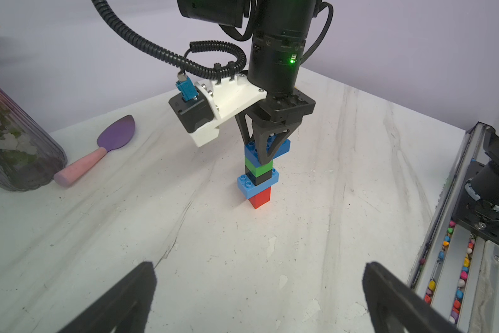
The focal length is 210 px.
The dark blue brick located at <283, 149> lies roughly 0.24 m from the fingertips.
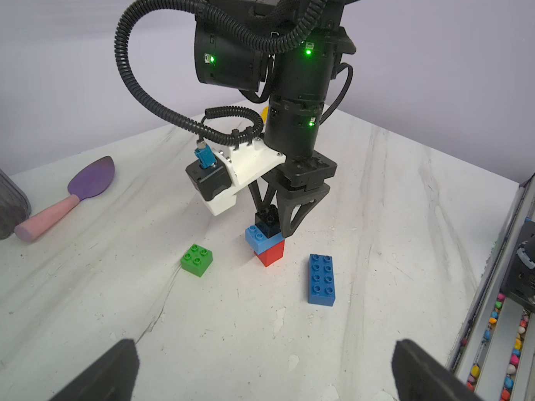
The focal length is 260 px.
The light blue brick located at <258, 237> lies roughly 0.25 m from the fingertips.
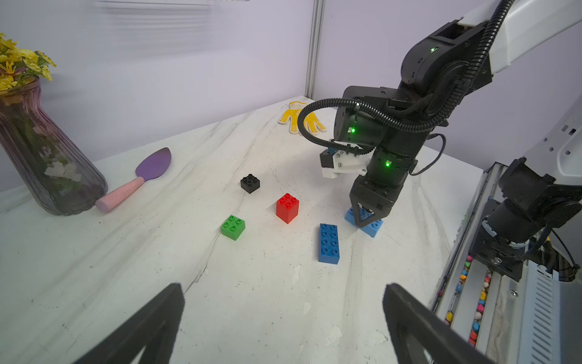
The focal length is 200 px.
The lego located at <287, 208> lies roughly 0.29 m from the fingertips.
